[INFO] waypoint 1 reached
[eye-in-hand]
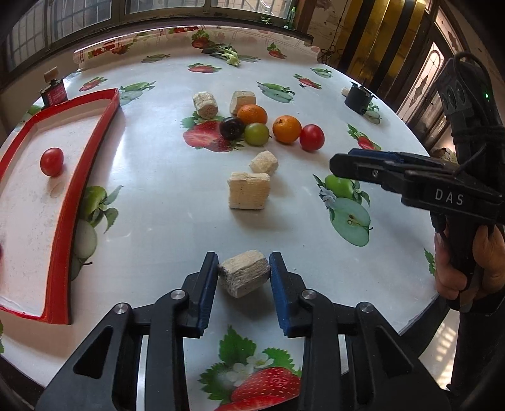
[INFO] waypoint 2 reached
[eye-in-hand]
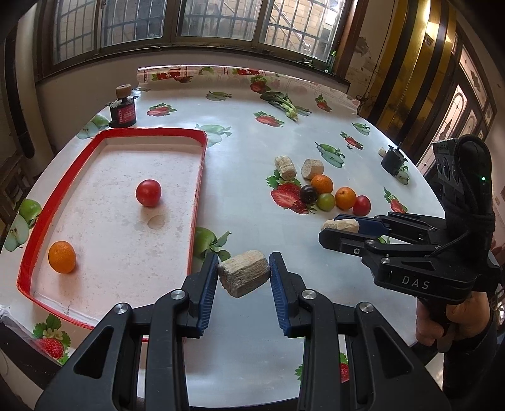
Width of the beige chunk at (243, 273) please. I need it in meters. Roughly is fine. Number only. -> 0.03
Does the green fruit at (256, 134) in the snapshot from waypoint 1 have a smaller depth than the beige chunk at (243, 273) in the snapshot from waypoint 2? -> no
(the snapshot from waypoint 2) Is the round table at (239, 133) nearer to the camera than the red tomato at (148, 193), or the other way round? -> red tomato
